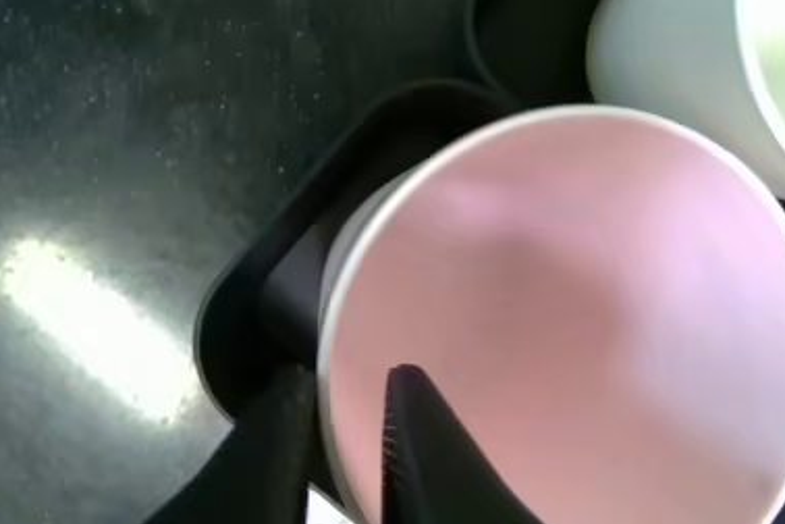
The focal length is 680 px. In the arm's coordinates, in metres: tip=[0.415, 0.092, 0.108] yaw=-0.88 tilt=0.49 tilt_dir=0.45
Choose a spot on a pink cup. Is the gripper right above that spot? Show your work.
Pink cup: pixel (572, 269)
Where the gripper would land: (297, 338)
Offset right in the image ≈ 0.051 m
Offset up in the image ≈ 0.023 m
Image right, in the arm's axes = (cos(yaw), sin(yaw)) = (cos(-0.88), sin(-0.88)) = (0.637, -0.771)
Image up, in the arm's axes = (-sin(yaw), cos(yaw)) = (0.771, 0.637)
Move = offset right × image right + offset up × image up = 0.051 × (0.637, -0.771) + 0.023 × (0.771, 0.637) = (0.050, -0.025) m
Goal = tip + move = (0.415, 0.092) + (0.050, -0.025) = (0.465, 0.067) m
Distance to move = √(0.050² + (-0.025)²) = 0.056 m
Lined up (within 0.02 m)? 0.056 ≥ 0.02, so no
